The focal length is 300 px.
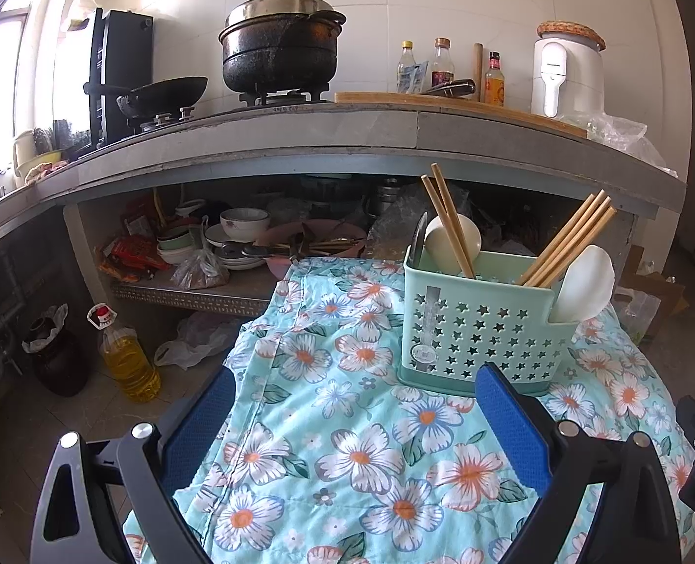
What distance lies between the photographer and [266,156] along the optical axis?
0.435 metres

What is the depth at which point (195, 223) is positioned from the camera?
0.846 meters

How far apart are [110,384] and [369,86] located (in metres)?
1.403

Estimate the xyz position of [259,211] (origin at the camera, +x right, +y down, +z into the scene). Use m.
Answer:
(-0.266, -0.212, 0.863)

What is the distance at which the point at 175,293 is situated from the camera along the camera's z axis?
0.731m

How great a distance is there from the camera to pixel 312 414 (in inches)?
10.60

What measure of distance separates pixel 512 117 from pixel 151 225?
1.144 meters

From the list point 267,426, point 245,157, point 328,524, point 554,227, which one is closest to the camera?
point 328,524

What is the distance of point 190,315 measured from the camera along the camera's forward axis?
3.735 feet

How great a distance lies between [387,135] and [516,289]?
0.289 metres

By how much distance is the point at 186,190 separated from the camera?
1.092 metres

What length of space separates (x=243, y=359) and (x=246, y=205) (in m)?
0.706

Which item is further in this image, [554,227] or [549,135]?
[554,227]

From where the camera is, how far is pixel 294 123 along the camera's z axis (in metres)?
0.402

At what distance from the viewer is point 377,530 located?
0.176 meters

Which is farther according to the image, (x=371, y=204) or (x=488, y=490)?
(x=371, y=204)

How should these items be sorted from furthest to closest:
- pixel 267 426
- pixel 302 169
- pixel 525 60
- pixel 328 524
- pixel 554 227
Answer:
pixel 525 60 > pixel 554 227 > pixel 302 169 > pixel 267 426 > pixel 328 524

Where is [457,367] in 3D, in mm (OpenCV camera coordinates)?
(110, 86, 281)

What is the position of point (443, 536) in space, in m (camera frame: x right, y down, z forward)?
(0.074, 0.202, 0.164)

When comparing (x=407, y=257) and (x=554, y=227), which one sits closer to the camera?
(x=407, y=257)

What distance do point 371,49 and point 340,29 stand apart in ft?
0.974

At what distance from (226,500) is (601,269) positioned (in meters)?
0.388

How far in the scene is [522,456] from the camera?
6.7cm
